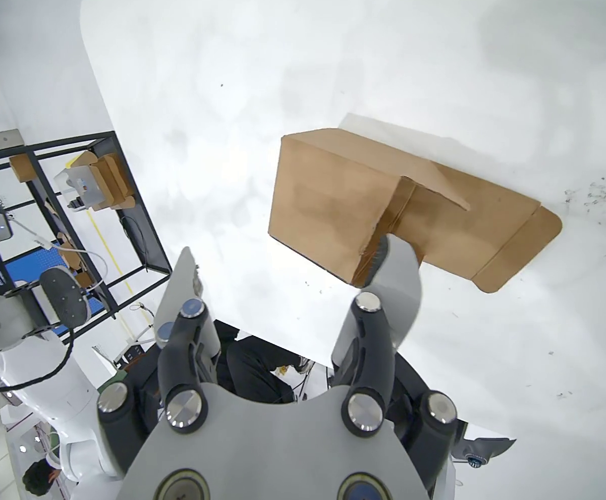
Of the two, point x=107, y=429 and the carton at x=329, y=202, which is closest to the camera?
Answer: Point x=107, y=429.
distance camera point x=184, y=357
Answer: 0.072 m.
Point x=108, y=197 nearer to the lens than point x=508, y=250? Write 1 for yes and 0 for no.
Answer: 0
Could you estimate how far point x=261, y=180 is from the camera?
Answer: 0.288 m.
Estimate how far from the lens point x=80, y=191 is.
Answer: 1.018 m.
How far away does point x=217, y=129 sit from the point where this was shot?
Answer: 0.284 m.
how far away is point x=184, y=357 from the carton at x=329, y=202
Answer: 0.117 m.
